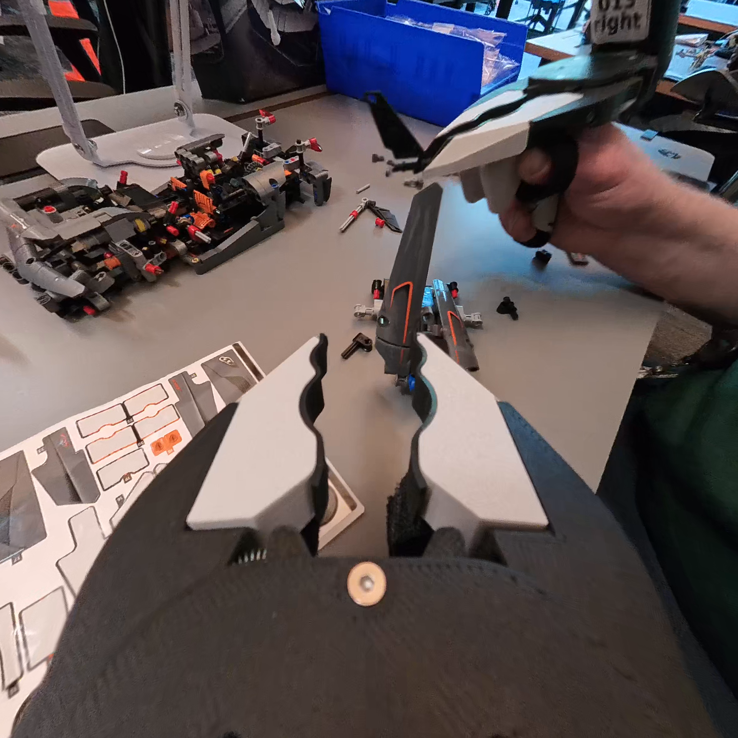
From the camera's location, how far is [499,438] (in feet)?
0.264

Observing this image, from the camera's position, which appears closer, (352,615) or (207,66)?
(352,615)

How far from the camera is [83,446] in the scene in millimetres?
179

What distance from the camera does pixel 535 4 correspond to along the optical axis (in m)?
4.028

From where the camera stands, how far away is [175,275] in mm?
265

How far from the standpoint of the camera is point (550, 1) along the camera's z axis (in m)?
3.925

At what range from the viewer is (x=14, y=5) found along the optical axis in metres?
2.135

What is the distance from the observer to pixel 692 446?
205 mm

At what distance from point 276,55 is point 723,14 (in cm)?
297.6

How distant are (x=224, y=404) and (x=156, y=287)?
5.17 inches

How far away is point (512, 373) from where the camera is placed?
236mm

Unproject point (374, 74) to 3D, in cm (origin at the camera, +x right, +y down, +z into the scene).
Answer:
(1.0, -47.4, 49.9)

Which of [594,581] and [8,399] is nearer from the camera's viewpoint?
[594,581]

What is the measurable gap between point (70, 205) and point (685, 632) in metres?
0.519

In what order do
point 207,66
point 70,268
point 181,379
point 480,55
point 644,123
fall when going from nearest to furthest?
1. point 181,379
2. point 70,268
3. point 480,55
4. point 207,66
5. point 644,123

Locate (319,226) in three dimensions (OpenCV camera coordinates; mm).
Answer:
(-51, -148, 322)

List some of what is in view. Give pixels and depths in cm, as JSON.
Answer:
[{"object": "blue bin", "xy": [399, 68], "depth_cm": 47.4}, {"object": "sticker sheet", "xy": [100, 439], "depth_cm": 18.2}, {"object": "small black connector", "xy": [357, 345], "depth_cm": 23.3}, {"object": "partly built car chassis", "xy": [160, 215], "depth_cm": 24.5}]

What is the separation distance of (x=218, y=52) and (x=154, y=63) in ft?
1.249
